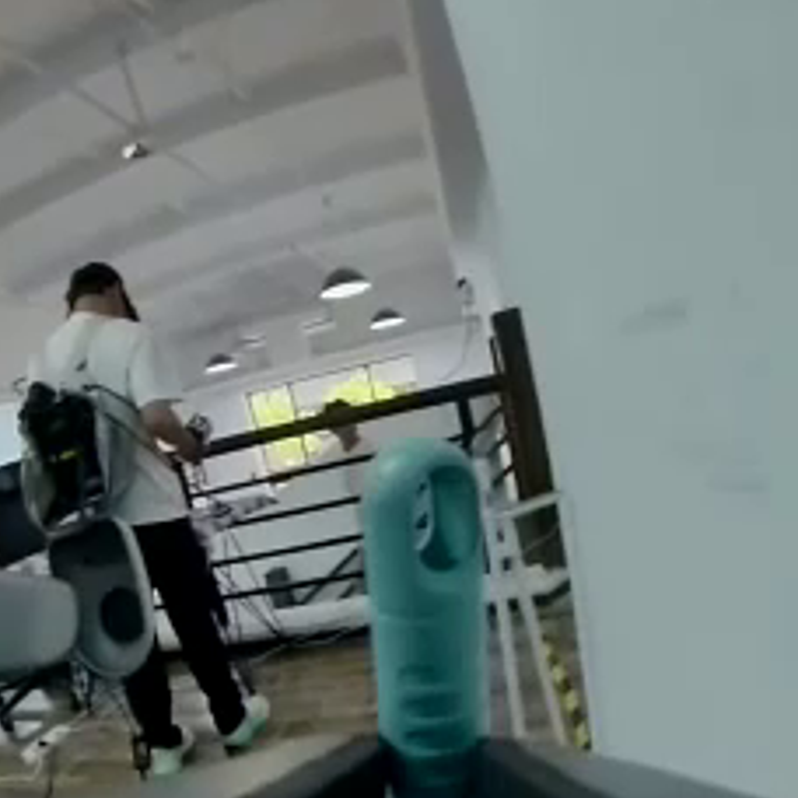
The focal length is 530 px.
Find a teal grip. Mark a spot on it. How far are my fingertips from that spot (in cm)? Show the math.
Where the fingertips would meet: pixel (404, 717), depth ~ 10.7 cm
Teal grip: pixel (421, 498), depth ~ 9.9 cm
Ahead = object depth - fingertip depth = 9.9 - 10.7 = -0.8 cm
Right of the fingertips ~ 0.4 cm
Down from the fingertips ~ -4.7 cm
Distance = sqrt(ahead**2 + right**2 + down**2) = sqrt((-0.8)**2 + 0.4**2 + (-4.7)**2) = 4.8 cm
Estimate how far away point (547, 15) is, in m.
0.350
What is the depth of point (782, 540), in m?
0.213
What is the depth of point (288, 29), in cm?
278.2
